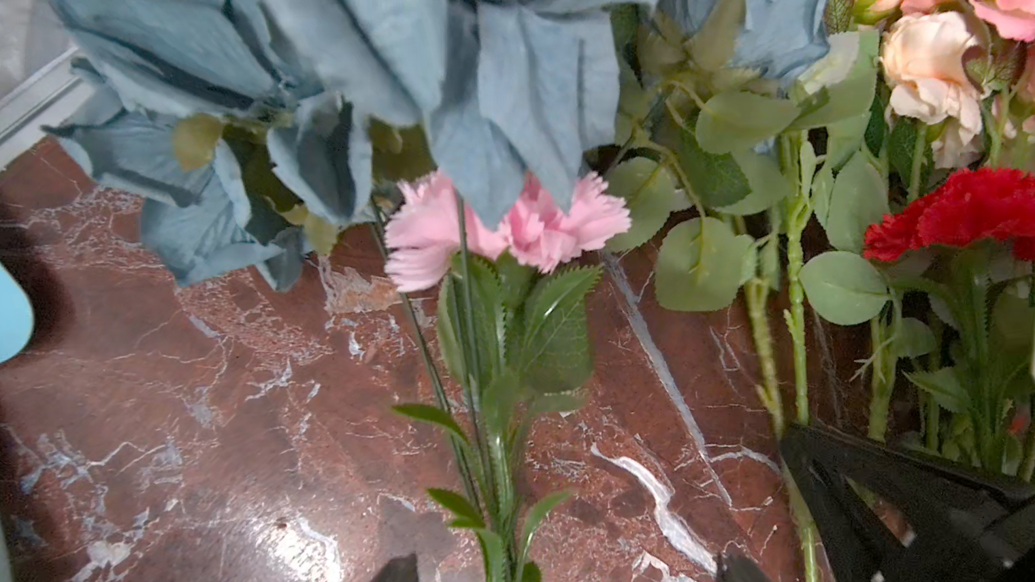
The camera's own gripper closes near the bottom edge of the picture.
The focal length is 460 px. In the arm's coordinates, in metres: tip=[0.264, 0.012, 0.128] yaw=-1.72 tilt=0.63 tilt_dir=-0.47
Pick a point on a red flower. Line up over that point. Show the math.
Red flower: at (986, 205)
Spot straight below the gripper: (511, 473)
Offset right in the picture ≈ 0.174 m
Offset up in the picture ≈ 0.101 m
Picture right, in the arm's axes = (cos(yaw), sin(yaw)) = (cos(-1.72), sin(-1.72)) = (-0.149, -0.989)
Picture up, in the arm's axes = (-sin(yaw), cos(yaw)) = (0.989, -0.149)
Move = offset right * picture right + offset up * picture up = 0.174 * (-0.149, -0.989) + 0.101 * (0.989, -0.149) = (0.074, -0.187) m
Goal = tip + move = (0.264, 0.012) + (0.074, -0.187) = (0.338, -0.175) m
Distance to move = sqrt(0.074^2 + (-0.187)^2) = 0.201 m
Already lined up (within 0.02 m)? 0.201 >= 0.02, so no
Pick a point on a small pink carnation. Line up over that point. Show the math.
Small pink carnation: at (426, 235)
Spot straight below the gripper: (511, 473)
Offset right in the picture ≈ -0.033 m
Offset up in the picture ≈ 0.078 m
Picture right, in the arm's axes = (cos(yaw), sin(yaw)) = (cos(-1.72), sin(-1.72)) = (-0.149, -0.989)
Picture up, in the arm's axes = (-sin(yaw), cos(yaw)) = (0.989, -0.149)
Move = offset right * picture right + offset up * picture up = -0.033 * (-0.149, -0.989) + 0.078 * (0.989, -0.149) = (0.082, 0.021) m
Goal = tip + move = (0.264, 0.012) + (0.082, 0.021) = (0.346, 0.033) m
Distance to move = sqrt(0.082^2 + 0.021^2) = 0.085 m
Already lined up (within 0.02 m)? 0.085 >= 0.02, so no
